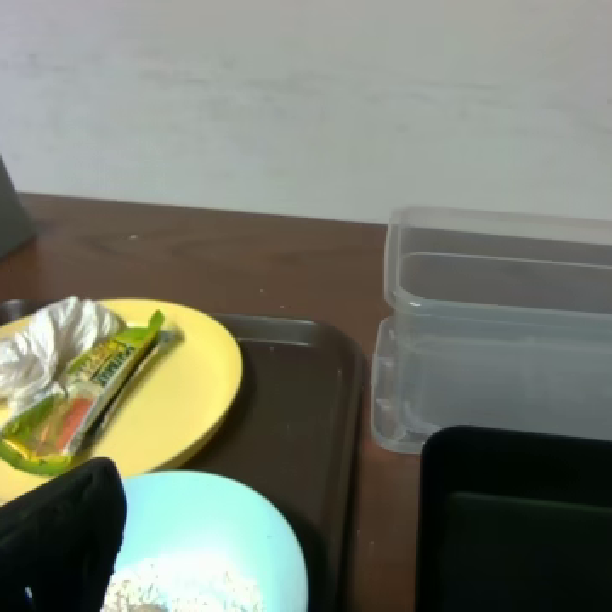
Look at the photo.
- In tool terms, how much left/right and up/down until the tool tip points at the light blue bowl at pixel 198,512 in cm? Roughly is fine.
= 8 to the left / 11 down
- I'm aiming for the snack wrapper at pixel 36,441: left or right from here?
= left
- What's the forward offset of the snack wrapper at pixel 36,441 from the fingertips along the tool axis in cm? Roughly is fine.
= 17
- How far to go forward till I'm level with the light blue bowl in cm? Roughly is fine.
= 11
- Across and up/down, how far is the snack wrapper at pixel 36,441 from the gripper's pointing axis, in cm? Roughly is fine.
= 19 to the left / 12 down
